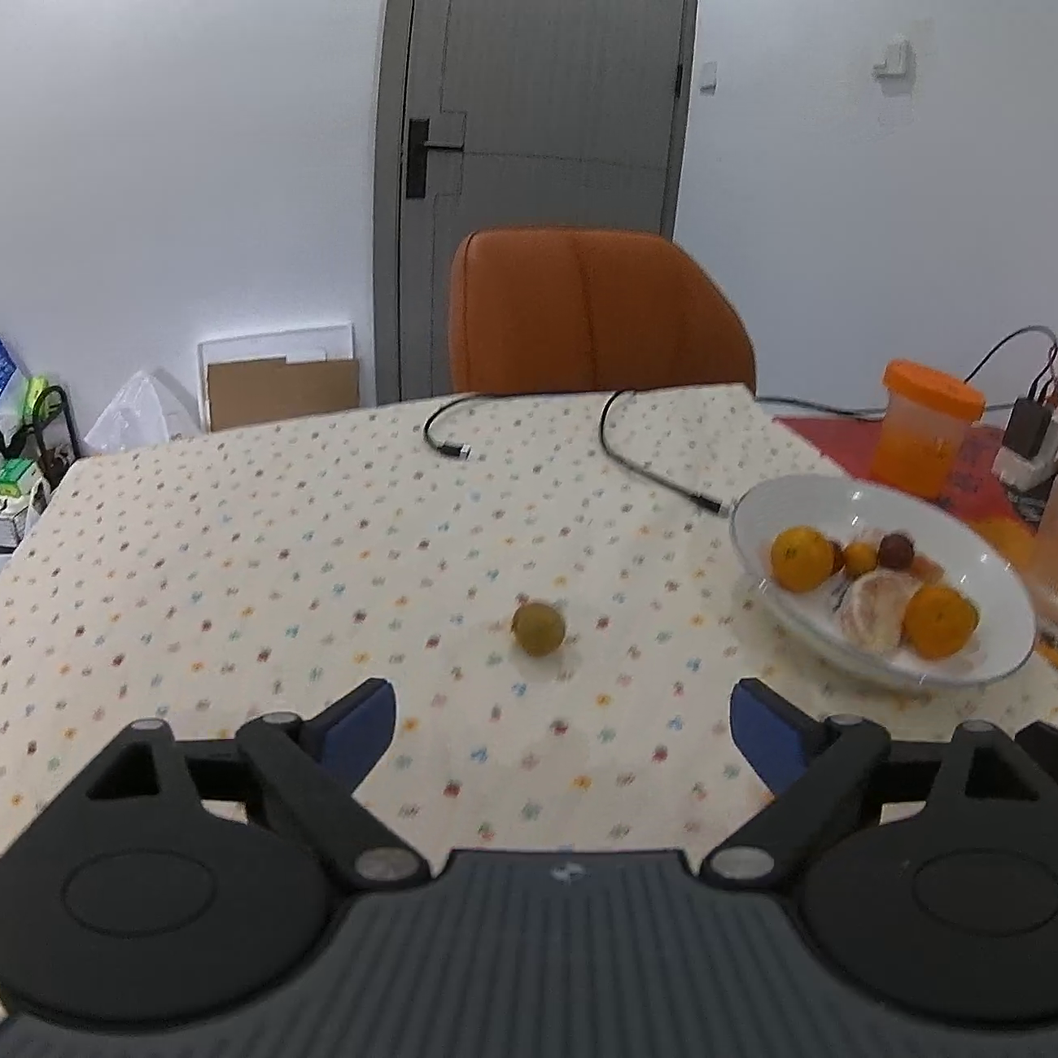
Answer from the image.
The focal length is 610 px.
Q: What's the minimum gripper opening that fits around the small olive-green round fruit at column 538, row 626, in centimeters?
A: 2.4 centimeters
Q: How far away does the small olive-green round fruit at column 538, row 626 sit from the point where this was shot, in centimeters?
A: 28.2 centimeters
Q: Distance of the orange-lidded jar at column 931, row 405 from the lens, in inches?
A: 17.0 inches
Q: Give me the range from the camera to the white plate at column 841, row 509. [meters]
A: 0.390 meters
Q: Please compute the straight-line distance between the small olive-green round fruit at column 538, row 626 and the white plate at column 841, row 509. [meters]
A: 0.239 meters
